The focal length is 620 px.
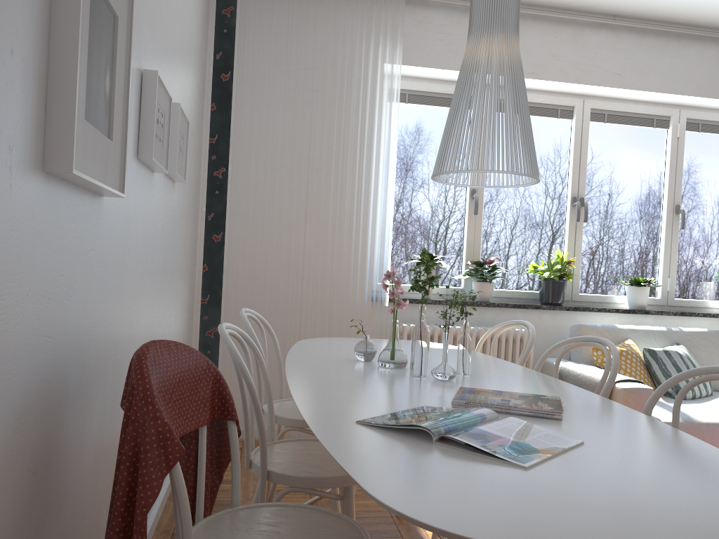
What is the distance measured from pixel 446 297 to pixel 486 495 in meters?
3.43

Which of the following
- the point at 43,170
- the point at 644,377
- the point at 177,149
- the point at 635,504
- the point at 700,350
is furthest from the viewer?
the point at 700,350

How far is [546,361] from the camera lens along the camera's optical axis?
3964 millimetres

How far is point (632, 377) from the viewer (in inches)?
140

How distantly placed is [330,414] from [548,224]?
11.3 feet

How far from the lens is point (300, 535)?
1.38 meters

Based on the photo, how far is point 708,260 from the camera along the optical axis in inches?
185

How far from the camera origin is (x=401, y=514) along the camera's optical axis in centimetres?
88

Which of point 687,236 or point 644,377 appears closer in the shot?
point 644,377

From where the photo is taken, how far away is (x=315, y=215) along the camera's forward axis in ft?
12.8

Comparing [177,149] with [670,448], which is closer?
[670,448]

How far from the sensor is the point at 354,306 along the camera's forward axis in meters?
3.97

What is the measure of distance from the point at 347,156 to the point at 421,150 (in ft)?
2.13

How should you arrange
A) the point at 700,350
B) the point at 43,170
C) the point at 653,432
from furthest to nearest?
the point at 700,350 → the point at 653,432 → the point at 43,170

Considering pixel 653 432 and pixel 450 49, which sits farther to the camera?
pixel 450 49

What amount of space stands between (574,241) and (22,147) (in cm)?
407

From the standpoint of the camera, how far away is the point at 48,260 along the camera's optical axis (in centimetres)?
116

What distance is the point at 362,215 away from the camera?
394 centimetres

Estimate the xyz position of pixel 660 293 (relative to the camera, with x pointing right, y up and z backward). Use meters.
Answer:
(2.23, -0.10, -4.61)

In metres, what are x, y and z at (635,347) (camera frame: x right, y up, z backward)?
(1.69, -0.41, -3.82)

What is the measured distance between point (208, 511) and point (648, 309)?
12.7 ft

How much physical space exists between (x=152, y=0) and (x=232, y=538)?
1654mm

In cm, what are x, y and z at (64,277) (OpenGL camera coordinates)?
(-60, 1, -126)
